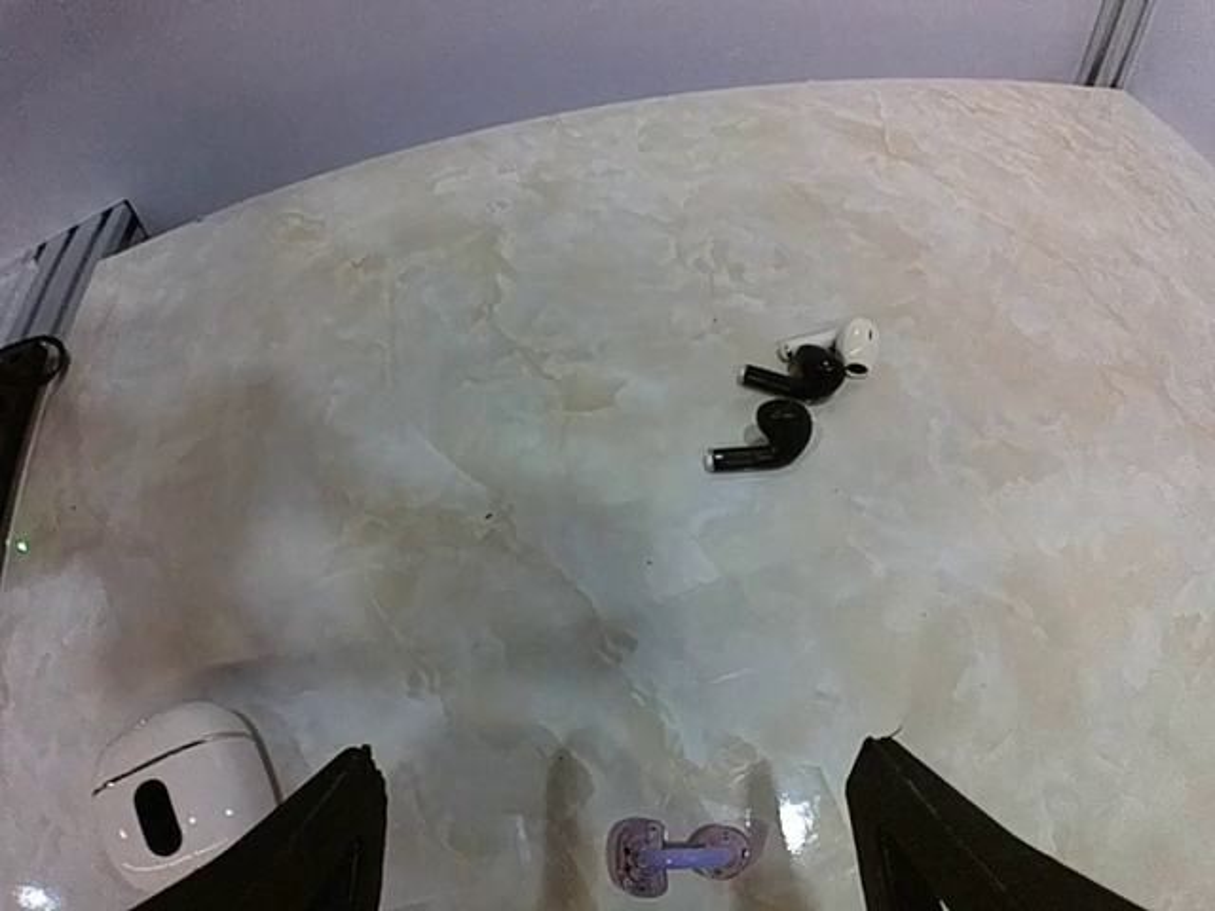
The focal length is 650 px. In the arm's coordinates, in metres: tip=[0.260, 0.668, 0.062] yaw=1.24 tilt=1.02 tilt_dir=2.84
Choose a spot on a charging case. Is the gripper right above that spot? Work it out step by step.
Charging case: at (183, 788)
Going straight down, the gripper lands at: (629, 801)
Error right in the image ~ -0.103 m
Error up in the image ~ -0.008 m, after correcting for the viewing angle (in raw pixels, the point is above the landing spot)
Image right, in the arm's axes = (cos(yaw), sin(yaw)) = (cos(1.24), sin(1.24)) = (0.325, 0.946)
Image up, in the arm's axes = (-sin(yaw), cos(yaw)) = (-0.946, 0.325)
Move = error right * image right + error up * image up = -0.103 * (0.325, 0.946) + (-0.008) * (-0.946, 0.325) = (-0.026, -0.100) m
Goal = tip + move = (0.260, 0.668) + (-0.026, -0.100) = (0.234, 0.568) m
Length of the move = sqrt((-0.026)**2 + (-0.100)**2) = 0.103 m
Lined up (within 0.02 m)? 0.103 >= 0.02, so no
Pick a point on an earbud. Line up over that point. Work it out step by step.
Earbud: at (783, 418)
Going straight down, the gripper lands at: (629, 801)
Error right in the image ~ 0.046 m
Error up in the image ~ 0.097 m
Image right, in the arm's axes = (cos(yaw), sin(yaw)) = (cos(1.24), sin(1.24)) = (0.325, 0.946)
Image up, in the arm's axes = (-sin(yaw), cos(yaw)) = (-0.946, 0.325)
Move = error right * image right + error up * image up = 0.046 * (0.325, 0.946) + 0.097 * (-0.946, 0.325) = (-0.077, 0.075) m
Goal = tip + move = (0.260, 0.668) + (-0.077, 0.075) = (0.183, 0.743) m
Length of the move = sqrt((-0.077)**2 + 0.075**2) = 0.107 m
Already lined up (within 0.02 m)? 0.107 >= 0.02, so no
